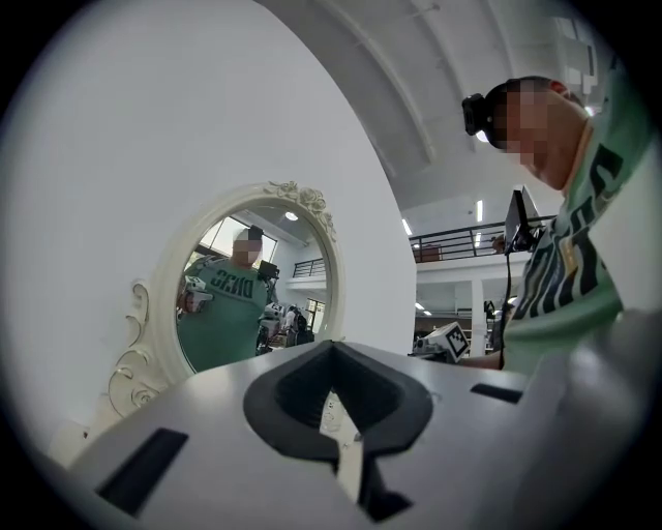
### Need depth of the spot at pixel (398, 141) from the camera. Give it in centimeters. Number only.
388.8

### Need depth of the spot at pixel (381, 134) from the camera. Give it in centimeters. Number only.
387.0

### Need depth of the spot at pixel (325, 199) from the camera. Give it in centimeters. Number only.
58.3

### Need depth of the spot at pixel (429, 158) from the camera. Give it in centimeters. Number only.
390.0

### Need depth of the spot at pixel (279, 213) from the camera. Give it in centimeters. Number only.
46.1

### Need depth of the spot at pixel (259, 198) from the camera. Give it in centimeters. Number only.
37.4

